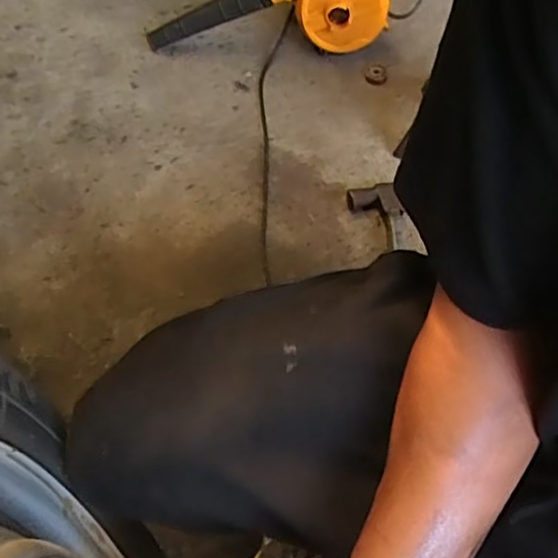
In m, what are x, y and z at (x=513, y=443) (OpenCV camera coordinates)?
(0.139, 0.097, 0.344)

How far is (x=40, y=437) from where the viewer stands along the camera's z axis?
18.34 inches

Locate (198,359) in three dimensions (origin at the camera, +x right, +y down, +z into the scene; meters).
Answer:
(-0.061, 0.062, 0.460)

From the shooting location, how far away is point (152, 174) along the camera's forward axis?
94.9 cm

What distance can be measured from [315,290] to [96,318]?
1.516 ft

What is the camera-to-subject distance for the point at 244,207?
915mm

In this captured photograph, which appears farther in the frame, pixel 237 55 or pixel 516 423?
pixel 237 55

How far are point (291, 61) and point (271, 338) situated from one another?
72.6 cm

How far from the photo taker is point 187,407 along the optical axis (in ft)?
1.420

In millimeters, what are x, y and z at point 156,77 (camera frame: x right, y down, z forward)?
(-208, -343, 1051)

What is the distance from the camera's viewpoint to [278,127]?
0.977 m

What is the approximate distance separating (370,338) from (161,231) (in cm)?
55.4

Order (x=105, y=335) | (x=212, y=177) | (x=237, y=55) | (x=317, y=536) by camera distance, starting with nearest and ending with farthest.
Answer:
(x=317, y=536), (x=105, y=335), (x=212, y=177), (x=237, y=55)

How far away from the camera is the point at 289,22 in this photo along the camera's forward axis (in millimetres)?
1025

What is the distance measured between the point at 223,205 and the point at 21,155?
333mm

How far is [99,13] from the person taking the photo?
3.658 ft

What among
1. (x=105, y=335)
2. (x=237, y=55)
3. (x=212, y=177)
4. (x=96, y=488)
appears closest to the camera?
(x=96, y=488)

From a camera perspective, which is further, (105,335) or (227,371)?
(105,335)

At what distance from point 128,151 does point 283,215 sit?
0.275 meters

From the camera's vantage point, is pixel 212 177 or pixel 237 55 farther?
pixel 237 55

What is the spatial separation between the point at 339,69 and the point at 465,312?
0.768 m

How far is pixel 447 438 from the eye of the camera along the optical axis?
1.142 feet

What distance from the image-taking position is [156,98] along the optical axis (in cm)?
102.0
